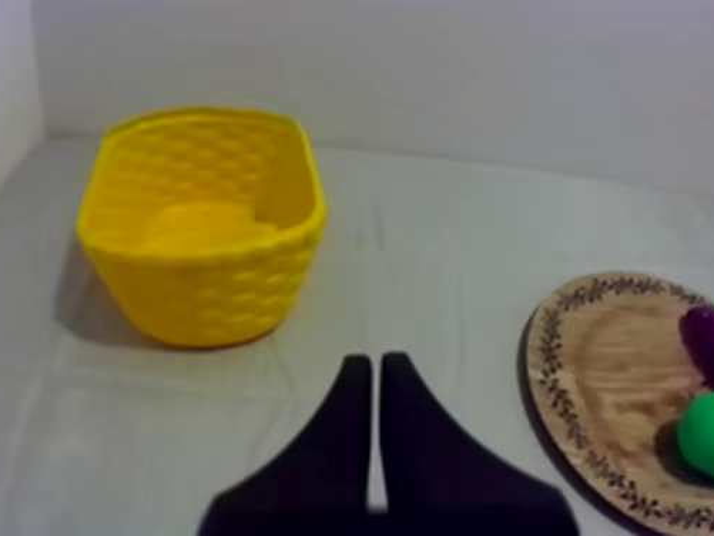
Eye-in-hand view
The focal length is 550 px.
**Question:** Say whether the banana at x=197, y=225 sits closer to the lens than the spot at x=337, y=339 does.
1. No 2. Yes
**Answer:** 1. No

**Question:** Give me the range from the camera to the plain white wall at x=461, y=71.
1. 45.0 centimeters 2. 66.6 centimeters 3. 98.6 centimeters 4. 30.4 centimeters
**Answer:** 2. 66.6 centimeters

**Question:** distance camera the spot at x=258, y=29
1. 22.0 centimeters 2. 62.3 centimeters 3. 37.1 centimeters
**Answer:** 2. 62.3 centimeters

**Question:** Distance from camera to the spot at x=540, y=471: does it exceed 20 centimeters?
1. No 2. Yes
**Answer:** 2. Yes

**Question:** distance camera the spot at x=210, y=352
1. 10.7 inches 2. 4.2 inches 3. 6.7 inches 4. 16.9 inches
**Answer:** 4. 16.9 inches

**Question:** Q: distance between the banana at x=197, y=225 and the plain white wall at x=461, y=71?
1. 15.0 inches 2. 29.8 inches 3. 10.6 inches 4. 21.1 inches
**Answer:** 1. 15.0 inches

